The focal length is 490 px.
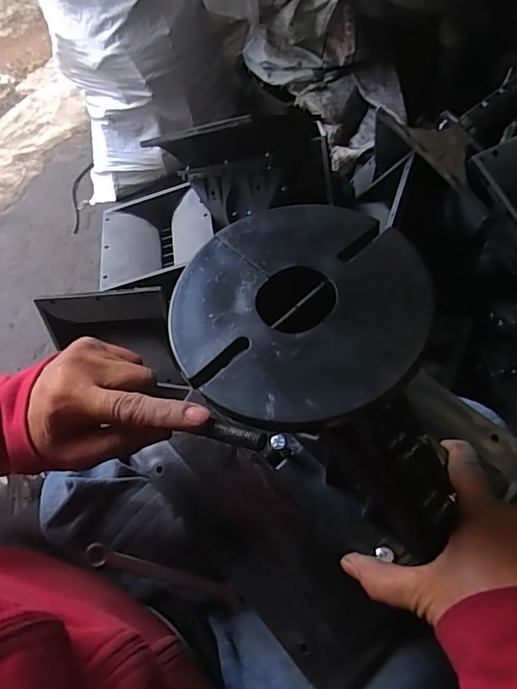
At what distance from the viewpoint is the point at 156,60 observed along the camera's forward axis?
1170 mm

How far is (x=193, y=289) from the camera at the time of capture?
23.7 centimetres

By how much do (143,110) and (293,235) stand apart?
1.203m

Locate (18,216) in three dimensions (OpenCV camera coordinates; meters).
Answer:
(-0.684, -0.367, 1.406)

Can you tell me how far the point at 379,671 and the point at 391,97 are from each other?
127.7 cm

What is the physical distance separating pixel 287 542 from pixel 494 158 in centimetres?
58.6

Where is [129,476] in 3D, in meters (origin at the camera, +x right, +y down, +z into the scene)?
(-0.108, 0.111, 0.415)

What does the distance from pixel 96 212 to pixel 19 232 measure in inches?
8.51

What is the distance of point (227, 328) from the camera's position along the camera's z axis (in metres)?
0.223

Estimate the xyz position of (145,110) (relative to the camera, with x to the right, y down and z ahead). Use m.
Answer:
(-0.291, -0.603, 1.268)

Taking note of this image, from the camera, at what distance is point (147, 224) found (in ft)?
3.443

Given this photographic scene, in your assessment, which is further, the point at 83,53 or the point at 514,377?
the point at 83,53

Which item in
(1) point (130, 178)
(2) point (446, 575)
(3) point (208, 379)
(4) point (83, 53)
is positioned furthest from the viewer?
(1) point (130, 178)

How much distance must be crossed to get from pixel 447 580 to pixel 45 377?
0.838ft

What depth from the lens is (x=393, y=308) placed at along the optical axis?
213mm

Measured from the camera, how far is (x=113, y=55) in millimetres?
1148

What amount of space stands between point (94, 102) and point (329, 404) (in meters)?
1.396

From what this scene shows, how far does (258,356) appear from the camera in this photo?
0.693 feet

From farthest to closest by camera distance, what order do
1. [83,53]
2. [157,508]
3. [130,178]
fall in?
1. [130,178]
2. [83,53]
3. [157,508]

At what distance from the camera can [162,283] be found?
0.900 m

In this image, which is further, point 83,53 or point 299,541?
point 83,53

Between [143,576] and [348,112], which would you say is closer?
[143,576]

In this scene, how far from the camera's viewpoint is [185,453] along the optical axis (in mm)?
416
